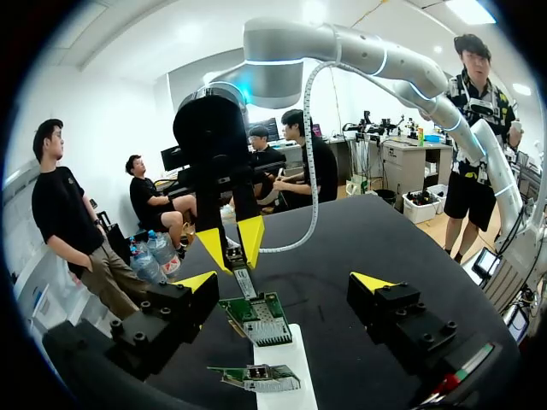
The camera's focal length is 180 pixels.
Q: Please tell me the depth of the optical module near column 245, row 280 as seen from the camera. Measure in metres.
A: About 0.150 metres.
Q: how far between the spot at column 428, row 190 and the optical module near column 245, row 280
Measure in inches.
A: About 89.5 inches.
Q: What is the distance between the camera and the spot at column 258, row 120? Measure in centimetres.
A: About 248.1 centimetres.
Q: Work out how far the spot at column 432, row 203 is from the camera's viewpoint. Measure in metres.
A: About 1.378 metres.
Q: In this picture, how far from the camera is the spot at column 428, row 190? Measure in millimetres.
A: About 1580 millimetres.
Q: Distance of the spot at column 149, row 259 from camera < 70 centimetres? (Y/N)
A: N.
